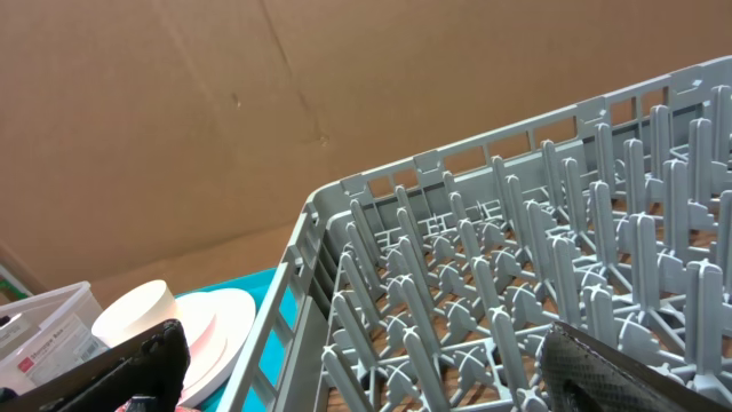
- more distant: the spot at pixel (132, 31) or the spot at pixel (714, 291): The spot at pixel (132, 31).
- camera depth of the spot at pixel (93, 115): 0.615 meters.
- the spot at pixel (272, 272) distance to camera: 0.509 meters.
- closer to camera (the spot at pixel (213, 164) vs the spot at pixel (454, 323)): The spot at pixel (454, 323).
